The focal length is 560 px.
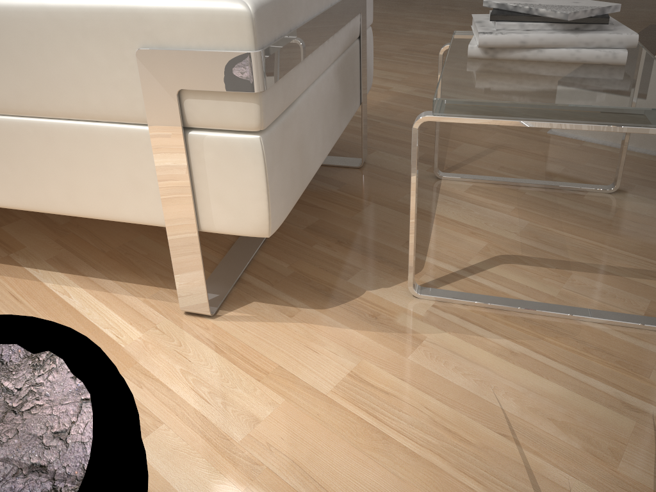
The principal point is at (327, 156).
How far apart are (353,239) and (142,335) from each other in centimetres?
49

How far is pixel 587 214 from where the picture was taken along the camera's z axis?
133 cm

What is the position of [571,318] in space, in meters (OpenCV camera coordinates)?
(0.43, 0.29, 1.00)

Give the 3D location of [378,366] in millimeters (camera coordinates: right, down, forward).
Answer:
(82, 343, 917)

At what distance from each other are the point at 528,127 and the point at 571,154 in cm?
23

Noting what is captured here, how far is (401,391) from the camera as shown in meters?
0.87

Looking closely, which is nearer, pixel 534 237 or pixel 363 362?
pixel 363 362

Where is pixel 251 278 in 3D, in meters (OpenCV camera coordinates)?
(-0.16, 0.25, 1.15)

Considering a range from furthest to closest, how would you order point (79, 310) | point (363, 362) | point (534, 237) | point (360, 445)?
point (534, 237) → point (79, 310) → point (363, 362) → point (360, 445)

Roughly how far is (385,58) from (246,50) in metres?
2.04

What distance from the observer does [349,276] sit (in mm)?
1142

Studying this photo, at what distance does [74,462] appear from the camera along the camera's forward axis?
1.34 feet

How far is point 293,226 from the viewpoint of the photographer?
1.33 metres

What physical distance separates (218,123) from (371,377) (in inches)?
18.5

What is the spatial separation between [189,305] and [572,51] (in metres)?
0.86

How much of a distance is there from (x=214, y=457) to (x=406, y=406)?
0.29 m

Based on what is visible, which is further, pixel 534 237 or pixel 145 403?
pixel 534 237

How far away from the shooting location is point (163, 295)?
3.63 feet

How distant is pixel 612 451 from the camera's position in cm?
76

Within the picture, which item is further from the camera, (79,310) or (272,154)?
(79,310)

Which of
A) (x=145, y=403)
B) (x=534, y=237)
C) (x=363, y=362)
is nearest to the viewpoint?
(x=145, y=403)

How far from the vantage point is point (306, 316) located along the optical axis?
1.03 meters

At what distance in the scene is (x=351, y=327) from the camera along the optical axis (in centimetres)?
100
